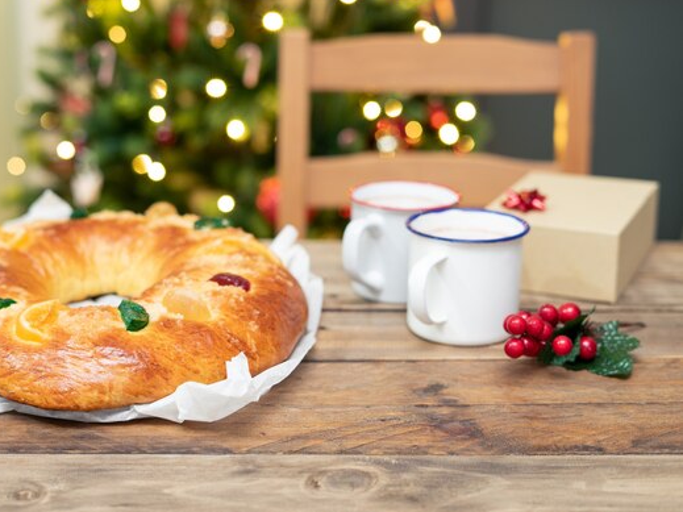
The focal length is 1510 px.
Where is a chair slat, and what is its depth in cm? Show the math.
Pixel: (436, 66)
Edge pixels: (312, 63), (559, 66)
Apparent size = √((559 - 312)² + (66 - 63)²) = 247 px
True size ≈ 26.9 cm
Distance = focal length × true size / apparent size = 1510 × 26.9 / 247 = 164.4 cm
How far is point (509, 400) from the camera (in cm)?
108.5
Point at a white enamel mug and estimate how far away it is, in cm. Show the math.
Pixel: (463, 274)
Edge pixels: (450, 344), (477, 209)
Apparent size = √((477 - 450)² + (344 - 209)²) = 138 px
True size ≈ 10.6 cm
Distance = focal length × true size / apparent size = 1510 × 10.6 / 138 = 116.0 cm
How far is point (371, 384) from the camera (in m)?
1.11
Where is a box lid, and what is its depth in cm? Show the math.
Pixel: (583, 200)
Edge pixels: (488, 204), (645, 202)
Apparent size = √((645 - 488)² + (204 - 202)²) = 157 px
True size ≈ 13.9 cm
Distance = focal length × true size / apparent size = 1510 × 13.9 / 157 = 133.7 cm
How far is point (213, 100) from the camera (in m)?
2.23
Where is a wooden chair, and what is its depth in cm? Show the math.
Pixel: (427, 76)
Edge pixels: (279, 129), (592, 87)
Apparent size = √((592 - 279)² + (129 - 87)²) = 316 px
True size ≈ 34.3 cm
Distance = focal length × true size / apparent size = 1510 × 34.3 / 316 = 163.9 cm
